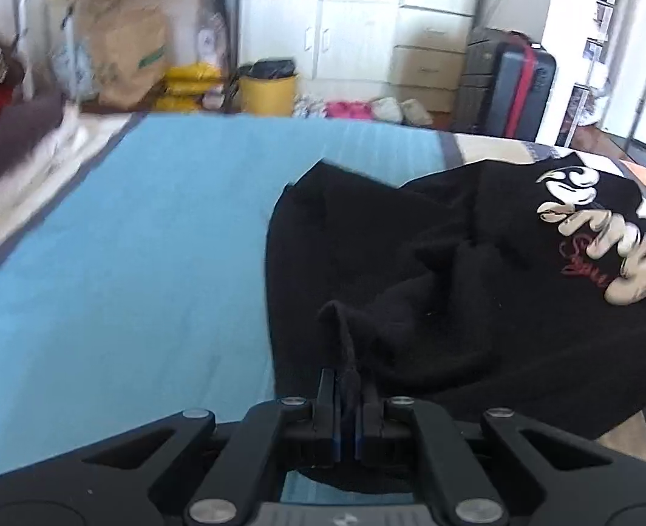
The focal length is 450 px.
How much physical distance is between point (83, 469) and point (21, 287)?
39.9cm

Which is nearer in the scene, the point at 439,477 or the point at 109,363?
the point at 439,477

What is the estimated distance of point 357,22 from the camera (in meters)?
1.780

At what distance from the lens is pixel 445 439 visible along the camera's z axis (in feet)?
0.266

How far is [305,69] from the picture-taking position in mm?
1888

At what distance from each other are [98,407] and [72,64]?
169.0cm

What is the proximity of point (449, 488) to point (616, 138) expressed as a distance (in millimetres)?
3028

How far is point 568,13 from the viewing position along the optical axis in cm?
117.5

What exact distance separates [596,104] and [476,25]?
1.102 m

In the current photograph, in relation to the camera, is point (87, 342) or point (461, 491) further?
point (87, 342)

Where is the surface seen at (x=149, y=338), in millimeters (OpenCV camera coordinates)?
(-140, 60, 343)

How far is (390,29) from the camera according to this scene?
1811 mm

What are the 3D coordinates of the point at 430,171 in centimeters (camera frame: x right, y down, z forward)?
(14.4, -12.5, 59.3)

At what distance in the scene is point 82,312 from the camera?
35.6cm

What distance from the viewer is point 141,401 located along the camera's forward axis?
0.975 ft

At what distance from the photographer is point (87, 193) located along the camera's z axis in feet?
1.666

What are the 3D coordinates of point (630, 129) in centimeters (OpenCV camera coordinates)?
(194.1, -86.8, 230.1)

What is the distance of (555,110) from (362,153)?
1.099m

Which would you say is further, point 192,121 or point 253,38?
point 253,38

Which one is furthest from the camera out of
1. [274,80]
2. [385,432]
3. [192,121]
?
[274,80]

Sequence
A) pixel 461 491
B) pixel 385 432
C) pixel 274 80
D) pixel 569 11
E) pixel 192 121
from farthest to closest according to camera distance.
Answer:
pixel 274 80
pixel 569 11
pixel 192 121
pixel 385 432
pixel 461 491

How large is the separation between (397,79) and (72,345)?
1956 millimetres

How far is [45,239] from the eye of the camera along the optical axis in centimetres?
43.1
